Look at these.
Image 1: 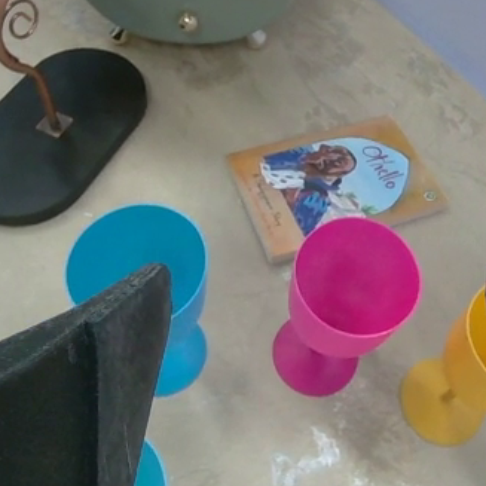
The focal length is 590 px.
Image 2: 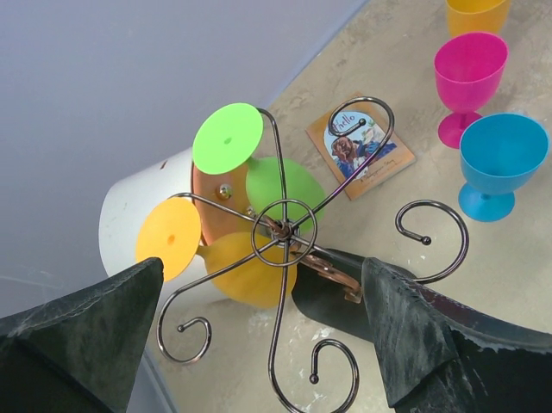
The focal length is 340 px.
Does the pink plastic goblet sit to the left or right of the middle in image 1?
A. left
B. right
B. right
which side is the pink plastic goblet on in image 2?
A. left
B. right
B. right
